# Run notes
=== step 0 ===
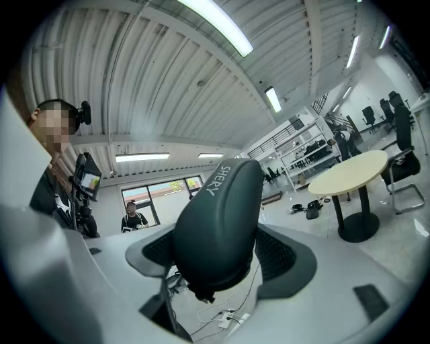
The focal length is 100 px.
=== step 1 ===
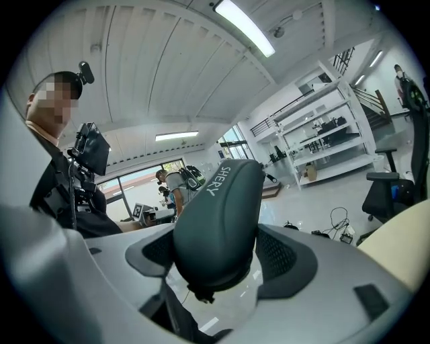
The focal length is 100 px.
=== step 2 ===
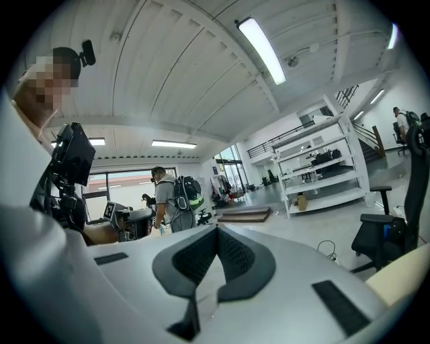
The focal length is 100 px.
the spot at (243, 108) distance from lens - 7.1 feet
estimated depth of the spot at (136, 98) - 3.7 feet
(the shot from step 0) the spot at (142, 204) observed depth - 9.7 feet
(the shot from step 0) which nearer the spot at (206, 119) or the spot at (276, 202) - the spot at (206, 119)
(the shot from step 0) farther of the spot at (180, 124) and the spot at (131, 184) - the spot at (131, 184)
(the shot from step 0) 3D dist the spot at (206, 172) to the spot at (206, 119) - 10.9 feet
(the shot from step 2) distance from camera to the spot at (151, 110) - 4.9 feet
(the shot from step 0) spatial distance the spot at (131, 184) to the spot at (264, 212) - 14.8 feet
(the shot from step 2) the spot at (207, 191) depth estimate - 14.8 feet
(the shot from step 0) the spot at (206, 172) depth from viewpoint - 17.4 feet
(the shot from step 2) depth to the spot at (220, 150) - 13.1 feet
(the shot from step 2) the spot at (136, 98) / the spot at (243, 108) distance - 7.2 feet
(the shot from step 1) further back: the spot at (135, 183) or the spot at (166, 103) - the spot at (135, 183)
